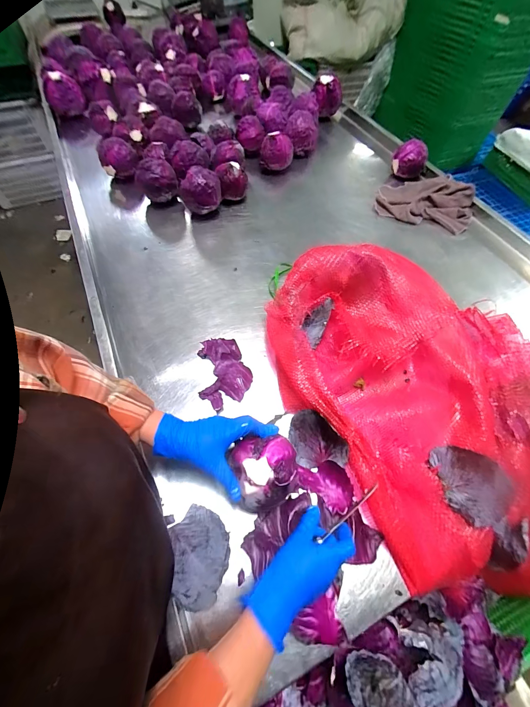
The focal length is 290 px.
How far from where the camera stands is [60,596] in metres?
0.174

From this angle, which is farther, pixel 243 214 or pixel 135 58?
pixel 135 58

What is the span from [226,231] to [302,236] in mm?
212

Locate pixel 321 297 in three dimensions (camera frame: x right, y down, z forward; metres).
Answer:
(0.114, -0.113, 0.594)

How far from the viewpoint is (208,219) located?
819mm

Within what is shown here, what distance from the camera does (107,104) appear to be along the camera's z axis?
0.850m

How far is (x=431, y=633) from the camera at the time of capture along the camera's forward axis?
494 millimetres

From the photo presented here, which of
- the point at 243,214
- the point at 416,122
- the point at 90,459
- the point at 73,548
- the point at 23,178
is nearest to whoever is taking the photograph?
the point at 73,548

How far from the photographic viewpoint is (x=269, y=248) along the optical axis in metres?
0.779

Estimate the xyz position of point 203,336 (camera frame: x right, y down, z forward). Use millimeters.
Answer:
(-133, -37, 629)

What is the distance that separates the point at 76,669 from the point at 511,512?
0.598 metres

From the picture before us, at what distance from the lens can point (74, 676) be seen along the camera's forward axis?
0.546ft

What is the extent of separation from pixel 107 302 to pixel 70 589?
0.566 meters

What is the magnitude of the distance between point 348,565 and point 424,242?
816 mm

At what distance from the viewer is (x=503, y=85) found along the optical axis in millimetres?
1779

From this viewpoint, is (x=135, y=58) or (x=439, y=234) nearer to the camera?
(x=439, y=234)

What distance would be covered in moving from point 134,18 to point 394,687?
2.138 meters

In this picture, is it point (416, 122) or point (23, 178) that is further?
point (416, 122)

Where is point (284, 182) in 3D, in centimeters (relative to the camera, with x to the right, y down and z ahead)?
(6.3, -54.7, 93.0)

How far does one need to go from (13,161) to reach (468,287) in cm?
203.5

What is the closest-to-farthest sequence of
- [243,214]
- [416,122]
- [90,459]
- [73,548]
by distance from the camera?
[73,548] → [90,459] → [243,214] → [416,122]

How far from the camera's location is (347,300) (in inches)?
24.94

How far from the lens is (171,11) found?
3.941ft
